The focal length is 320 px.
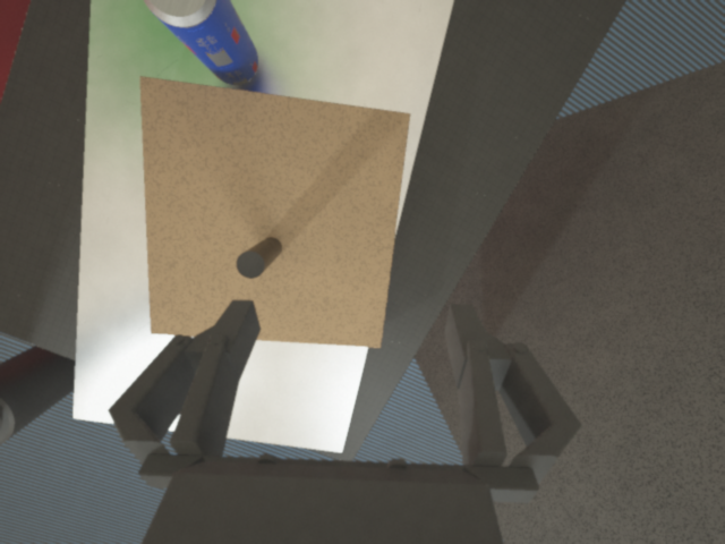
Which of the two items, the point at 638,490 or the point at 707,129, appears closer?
the point at 638,490

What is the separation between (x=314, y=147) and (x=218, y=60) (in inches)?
4.27

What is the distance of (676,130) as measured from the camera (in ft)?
1.827

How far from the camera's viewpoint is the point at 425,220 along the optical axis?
0.406 m

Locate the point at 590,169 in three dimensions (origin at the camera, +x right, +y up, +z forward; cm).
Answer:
(50.1, 22.5, 71.0)

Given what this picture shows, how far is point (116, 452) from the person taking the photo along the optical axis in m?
1.332

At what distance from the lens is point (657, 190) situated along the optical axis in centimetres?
53.8

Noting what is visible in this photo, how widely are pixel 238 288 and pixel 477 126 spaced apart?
1.096ft

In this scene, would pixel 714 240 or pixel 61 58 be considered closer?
pixel 61 58

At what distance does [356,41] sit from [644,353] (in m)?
0.544

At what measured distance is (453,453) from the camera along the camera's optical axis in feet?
4.834

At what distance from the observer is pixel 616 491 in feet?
1.319

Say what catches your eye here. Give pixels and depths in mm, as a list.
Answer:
- cylinder (258, 257): 257 mm
- box (266, 188): 330 mm
- can (211, 35): 249 mm

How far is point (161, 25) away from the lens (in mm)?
336

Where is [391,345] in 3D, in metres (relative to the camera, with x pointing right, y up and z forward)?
(0.039, -0.100, 0.442)

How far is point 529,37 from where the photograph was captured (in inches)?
14.50

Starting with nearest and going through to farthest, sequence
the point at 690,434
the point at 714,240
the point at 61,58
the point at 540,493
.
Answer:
the point at 61,58 < the point at 690,434 < the point at 714,240 < the point at 540,493

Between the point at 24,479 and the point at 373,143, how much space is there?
6.489ft
